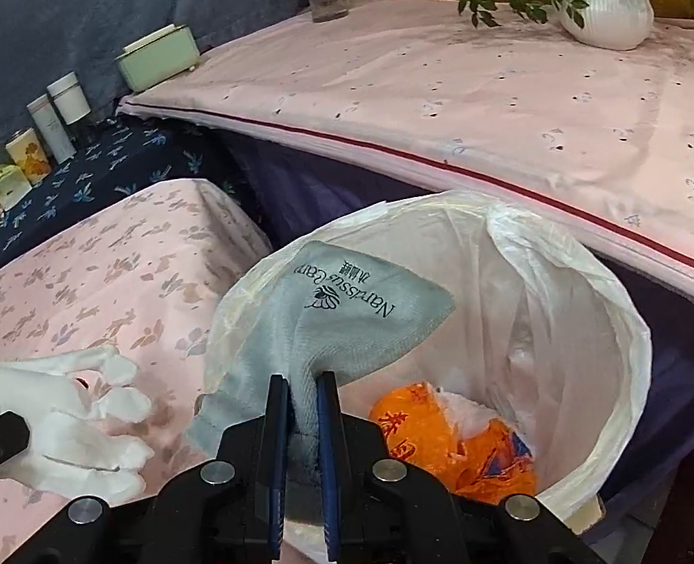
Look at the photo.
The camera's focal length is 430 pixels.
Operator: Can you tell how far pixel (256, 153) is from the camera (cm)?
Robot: 84.3 cm
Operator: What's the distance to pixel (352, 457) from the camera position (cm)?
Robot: 8.6 cm
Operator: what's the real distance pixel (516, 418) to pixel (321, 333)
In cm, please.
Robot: 31.4 cm
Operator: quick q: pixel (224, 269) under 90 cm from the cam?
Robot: Yes
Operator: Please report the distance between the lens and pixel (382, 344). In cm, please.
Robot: 13.5 cm
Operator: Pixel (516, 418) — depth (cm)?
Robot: 37.2 cm
